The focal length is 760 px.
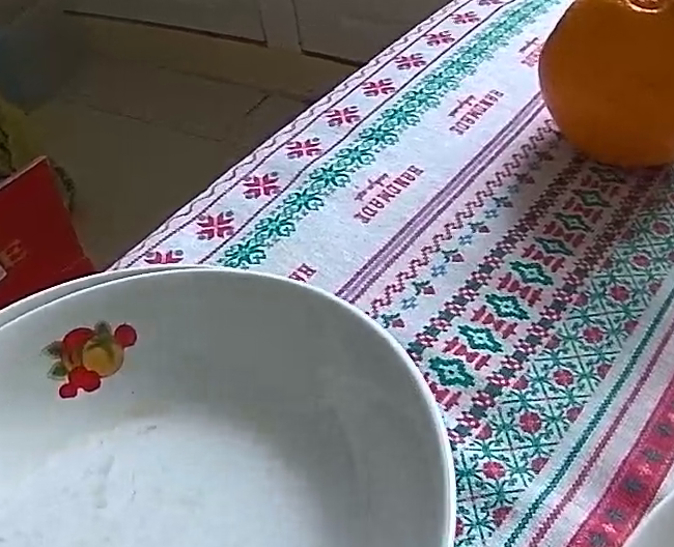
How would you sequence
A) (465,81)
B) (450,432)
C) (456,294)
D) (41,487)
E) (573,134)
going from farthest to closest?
(465,81)
(573,134)
(456,294)
(450,432)
(41,487)

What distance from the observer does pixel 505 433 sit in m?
0.23

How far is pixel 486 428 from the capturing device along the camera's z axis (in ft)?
0.75

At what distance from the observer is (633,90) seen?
0.909 ft

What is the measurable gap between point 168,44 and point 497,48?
1240mm

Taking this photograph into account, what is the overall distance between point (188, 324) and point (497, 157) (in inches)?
6.76

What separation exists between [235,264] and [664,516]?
0.18 meters

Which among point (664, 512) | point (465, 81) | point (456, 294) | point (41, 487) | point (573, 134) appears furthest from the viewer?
point (465, 81)

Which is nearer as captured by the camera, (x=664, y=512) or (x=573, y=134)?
(x=664, y=512)

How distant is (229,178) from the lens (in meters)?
0.33

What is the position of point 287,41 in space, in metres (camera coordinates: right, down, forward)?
(-0.076, -0.412, 1.326)

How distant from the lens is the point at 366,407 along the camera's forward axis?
185mm

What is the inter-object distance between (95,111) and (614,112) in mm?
1348

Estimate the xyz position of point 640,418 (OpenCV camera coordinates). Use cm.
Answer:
(9.6, 4.2, 22.7)

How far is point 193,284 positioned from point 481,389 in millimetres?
97

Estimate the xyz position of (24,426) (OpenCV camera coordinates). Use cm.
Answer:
(-8.6, 4.1, 19.8)

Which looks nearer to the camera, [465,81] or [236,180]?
[236,180]

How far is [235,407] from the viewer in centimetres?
19.8

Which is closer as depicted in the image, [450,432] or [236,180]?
[450,432]

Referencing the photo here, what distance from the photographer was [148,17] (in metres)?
1.48

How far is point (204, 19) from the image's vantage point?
1.41 metres

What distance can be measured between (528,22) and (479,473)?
275 mm

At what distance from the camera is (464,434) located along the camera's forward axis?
229 mm
